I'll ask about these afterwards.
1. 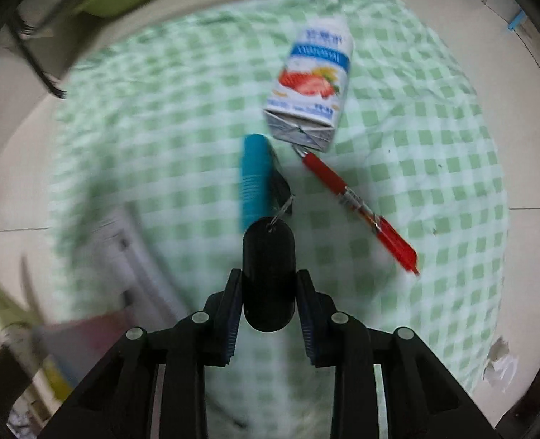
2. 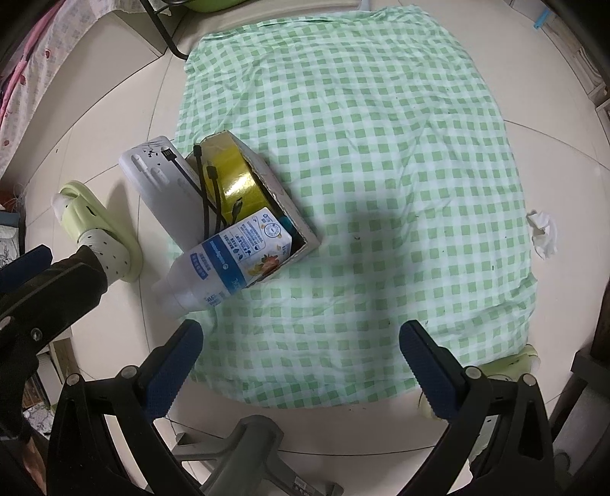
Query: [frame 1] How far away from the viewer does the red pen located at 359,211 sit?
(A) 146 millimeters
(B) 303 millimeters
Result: (A) 146 millimeters
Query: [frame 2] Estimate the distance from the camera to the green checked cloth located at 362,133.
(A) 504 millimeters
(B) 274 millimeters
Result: (B) 274 millimeters
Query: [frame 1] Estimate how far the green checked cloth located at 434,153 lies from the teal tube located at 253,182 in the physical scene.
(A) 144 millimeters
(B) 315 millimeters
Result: (A) 144 millimeters
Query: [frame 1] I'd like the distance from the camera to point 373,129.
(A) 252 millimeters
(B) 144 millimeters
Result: (B) 144 millimeters
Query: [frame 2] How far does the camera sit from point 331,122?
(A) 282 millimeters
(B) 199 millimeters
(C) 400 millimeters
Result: (A) 282 millimeters
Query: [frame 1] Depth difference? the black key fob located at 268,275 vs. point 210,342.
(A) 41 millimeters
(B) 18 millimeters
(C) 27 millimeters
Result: (A) 41 millimeters
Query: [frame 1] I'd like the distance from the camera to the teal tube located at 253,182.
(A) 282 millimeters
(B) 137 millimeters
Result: (B) 137 millimeters
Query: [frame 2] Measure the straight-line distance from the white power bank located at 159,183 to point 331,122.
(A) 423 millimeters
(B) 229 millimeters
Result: (B) 229 millimeters
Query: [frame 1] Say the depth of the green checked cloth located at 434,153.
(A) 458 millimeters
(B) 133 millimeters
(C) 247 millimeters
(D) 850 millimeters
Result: (B) 133 millimeters
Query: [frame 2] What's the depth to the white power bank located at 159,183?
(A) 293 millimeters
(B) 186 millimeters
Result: (B) 186 millimeters
